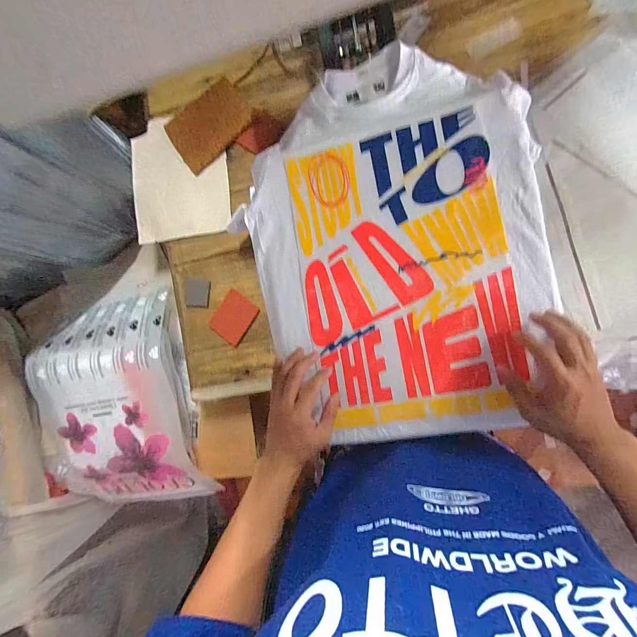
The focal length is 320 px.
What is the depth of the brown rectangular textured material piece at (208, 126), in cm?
63.4
